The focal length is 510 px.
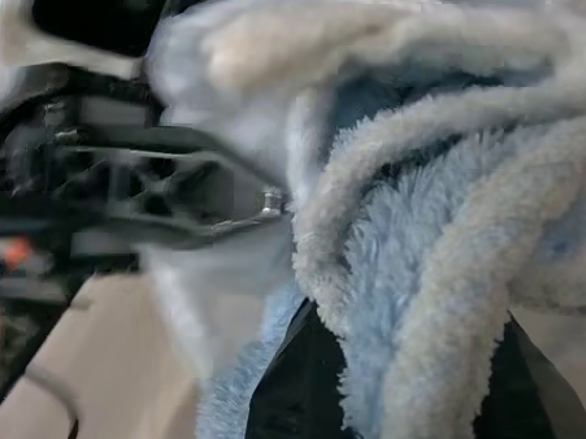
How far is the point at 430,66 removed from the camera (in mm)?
69

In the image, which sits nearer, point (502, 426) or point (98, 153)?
point (502, 426)

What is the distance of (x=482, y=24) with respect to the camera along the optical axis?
66mm

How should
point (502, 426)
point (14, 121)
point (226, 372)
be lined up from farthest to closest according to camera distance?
point (14, 121) > point (226, 372) > point (502, 426)

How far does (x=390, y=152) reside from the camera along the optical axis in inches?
2.40

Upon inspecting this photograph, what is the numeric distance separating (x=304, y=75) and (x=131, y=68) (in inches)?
3.39

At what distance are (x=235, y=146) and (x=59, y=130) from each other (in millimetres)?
48

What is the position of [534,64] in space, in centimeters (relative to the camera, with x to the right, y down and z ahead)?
(3.2, -2.0, 6.5)

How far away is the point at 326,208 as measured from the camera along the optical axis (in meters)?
0.063

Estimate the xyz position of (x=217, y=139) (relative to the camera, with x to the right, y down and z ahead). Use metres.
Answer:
(-0.016, -0.017, 0.113)

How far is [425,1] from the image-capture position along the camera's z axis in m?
0.072

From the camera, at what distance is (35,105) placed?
137 mm

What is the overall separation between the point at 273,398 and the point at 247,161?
63mm

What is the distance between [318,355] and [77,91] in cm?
10.6

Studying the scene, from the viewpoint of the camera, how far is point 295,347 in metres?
0.064

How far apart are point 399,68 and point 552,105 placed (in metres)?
0.021

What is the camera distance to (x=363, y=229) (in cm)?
6.2

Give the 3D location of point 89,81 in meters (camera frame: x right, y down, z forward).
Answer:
(-0.053, -0.036, 0.138)

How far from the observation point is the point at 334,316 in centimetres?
6.3

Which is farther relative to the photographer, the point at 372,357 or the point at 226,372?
the point at 226,372

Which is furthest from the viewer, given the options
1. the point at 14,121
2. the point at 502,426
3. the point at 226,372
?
the point at 14,121

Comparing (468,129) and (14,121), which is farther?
(14,121)
